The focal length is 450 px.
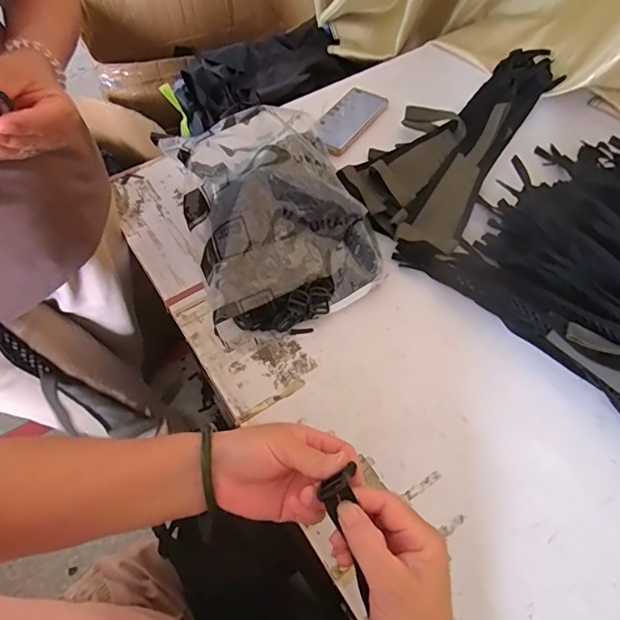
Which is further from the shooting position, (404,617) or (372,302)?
(372,302)

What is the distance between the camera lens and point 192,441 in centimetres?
36.5

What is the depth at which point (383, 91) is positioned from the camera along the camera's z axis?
2.627ft

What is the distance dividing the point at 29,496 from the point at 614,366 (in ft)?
1.81

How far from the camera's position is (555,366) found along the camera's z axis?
0.53 metres

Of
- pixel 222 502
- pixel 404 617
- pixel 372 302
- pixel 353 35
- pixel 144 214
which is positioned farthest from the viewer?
pixel 353 35

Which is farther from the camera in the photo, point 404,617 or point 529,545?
point 529,545

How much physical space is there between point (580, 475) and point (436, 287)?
26.3 cm

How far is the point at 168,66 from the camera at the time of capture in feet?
3.73

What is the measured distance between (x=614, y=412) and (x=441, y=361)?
0.19 m

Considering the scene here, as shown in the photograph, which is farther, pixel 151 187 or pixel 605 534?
pixel 151 187

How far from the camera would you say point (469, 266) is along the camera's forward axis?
0.58 m

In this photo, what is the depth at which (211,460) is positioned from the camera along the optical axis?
14.01 inches

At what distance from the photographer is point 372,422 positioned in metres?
0.50

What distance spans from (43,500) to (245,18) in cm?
168.3

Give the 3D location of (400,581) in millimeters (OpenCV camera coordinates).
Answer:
(57, 170, 281)

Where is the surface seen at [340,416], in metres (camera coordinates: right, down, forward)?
(0.034, 0.119, 0.502)

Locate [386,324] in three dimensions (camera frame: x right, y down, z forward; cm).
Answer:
(9.6, 1.9, 56.4)

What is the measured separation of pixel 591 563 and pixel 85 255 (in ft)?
2.09

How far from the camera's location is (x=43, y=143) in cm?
35.0

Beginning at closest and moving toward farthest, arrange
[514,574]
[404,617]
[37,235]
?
[404,617] < [514,574] < [37,235]

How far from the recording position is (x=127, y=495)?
1.103 ft

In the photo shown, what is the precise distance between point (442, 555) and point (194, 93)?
101.0 centimetres
